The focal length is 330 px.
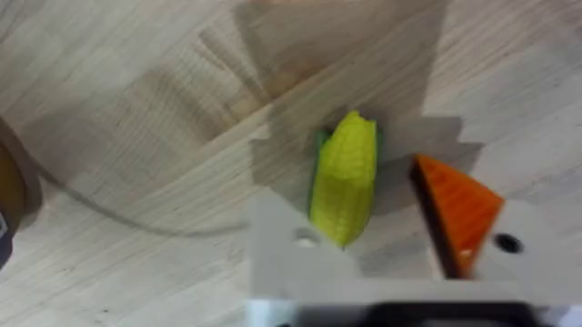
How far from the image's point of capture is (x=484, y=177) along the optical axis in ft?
0.660

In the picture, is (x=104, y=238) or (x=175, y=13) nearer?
(x=175, y=13)

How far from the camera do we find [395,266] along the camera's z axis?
237mm

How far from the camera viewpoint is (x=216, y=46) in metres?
0.159

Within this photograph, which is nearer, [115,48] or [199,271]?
[115,48]

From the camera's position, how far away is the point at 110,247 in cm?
21.8

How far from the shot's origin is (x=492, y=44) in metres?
0.163

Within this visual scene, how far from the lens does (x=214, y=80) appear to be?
0.547 ft

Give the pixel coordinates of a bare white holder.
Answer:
(292, 250)

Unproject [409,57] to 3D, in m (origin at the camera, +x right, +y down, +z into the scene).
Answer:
(0.060, -0.054, 0.164)

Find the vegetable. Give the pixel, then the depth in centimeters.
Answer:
[345,178], 16.2 centimeters

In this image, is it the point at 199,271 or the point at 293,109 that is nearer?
the point at 293,109

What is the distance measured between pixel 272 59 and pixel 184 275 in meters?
0.161

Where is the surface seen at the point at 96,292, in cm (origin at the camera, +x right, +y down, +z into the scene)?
(-13.8, 9.0, 23.8)

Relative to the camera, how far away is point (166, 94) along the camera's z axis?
17.0 cm

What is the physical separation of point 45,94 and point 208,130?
0.083 metres

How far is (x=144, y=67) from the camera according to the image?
0.534 ft

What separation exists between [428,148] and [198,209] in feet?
0.466

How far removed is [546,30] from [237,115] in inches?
6.20
